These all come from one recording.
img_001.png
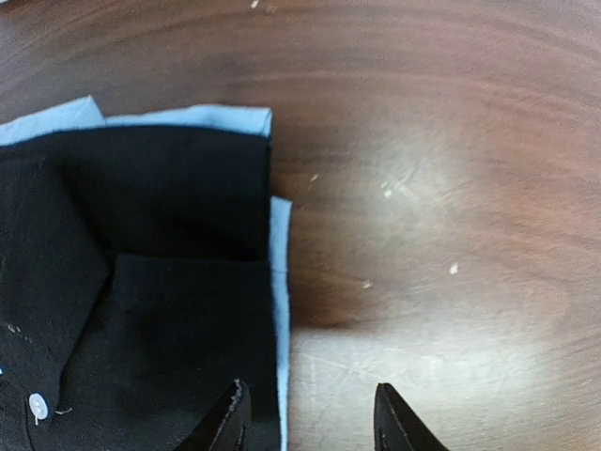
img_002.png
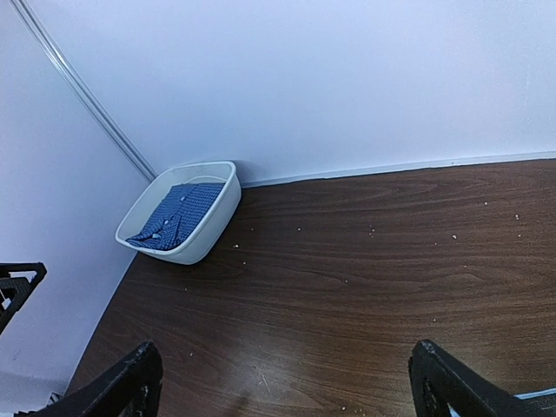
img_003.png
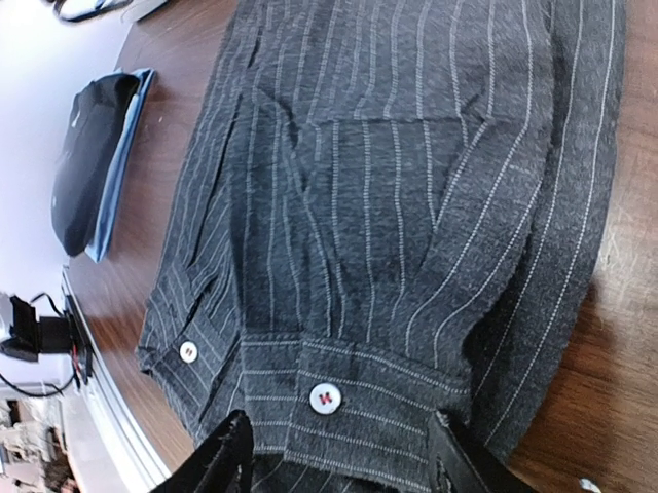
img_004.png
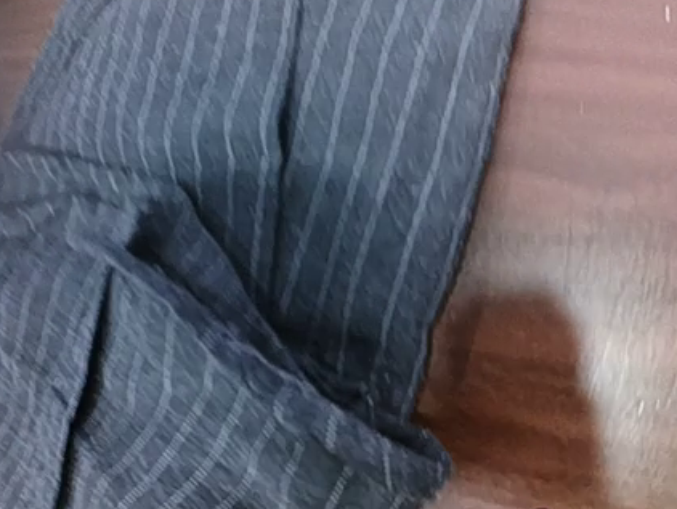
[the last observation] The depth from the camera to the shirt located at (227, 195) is 16cm.
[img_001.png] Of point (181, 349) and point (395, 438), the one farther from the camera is point (181, 349).
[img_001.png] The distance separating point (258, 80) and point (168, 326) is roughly 11cm.
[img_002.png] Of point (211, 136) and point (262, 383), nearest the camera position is point (262, 383).
